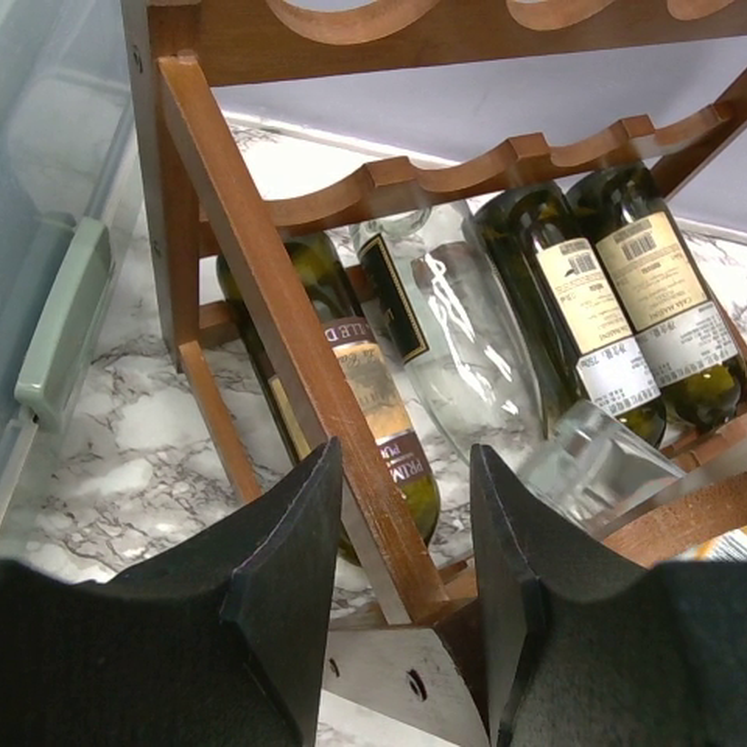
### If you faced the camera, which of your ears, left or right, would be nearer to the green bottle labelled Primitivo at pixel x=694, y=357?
left

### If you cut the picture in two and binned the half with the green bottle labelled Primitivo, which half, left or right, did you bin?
right

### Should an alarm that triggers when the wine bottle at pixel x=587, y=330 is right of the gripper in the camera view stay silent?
no

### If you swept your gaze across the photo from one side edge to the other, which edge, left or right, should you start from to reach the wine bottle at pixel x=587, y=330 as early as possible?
right

